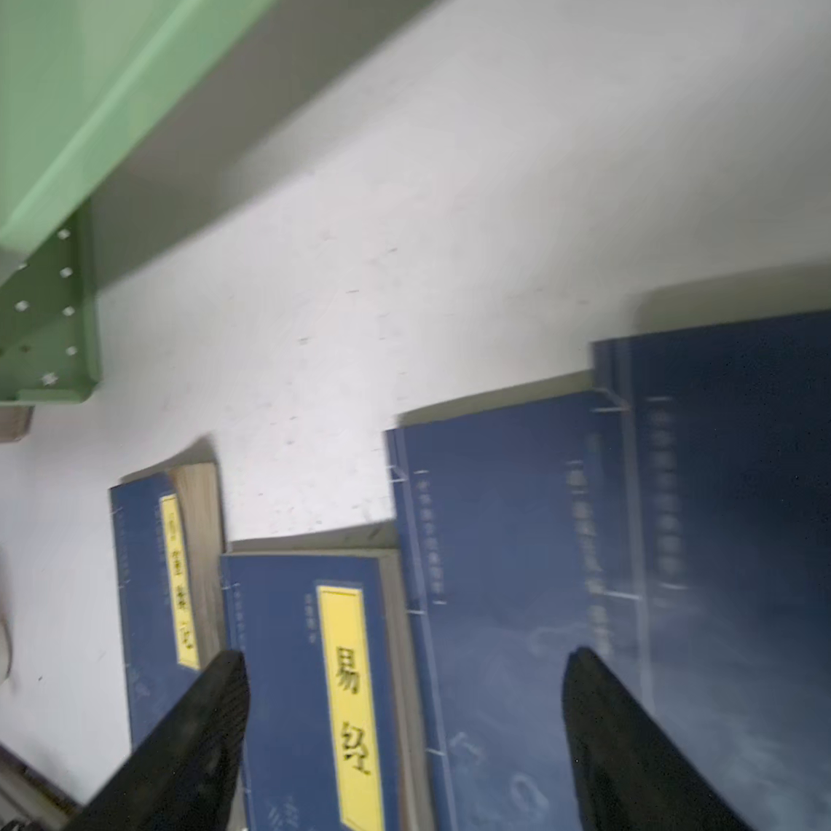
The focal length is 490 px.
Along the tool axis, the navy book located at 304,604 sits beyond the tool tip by 4.0 inches.
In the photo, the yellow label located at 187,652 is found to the left of the gripper.
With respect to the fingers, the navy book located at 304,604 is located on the left.
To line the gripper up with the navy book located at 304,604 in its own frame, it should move 1.8 inches to the left and 3.8 inches down.
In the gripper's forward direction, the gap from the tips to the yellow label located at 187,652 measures 5.0 inches.
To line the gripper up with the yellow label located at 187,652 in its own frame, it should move 4.8 inches to the left and 6.4 inches down.
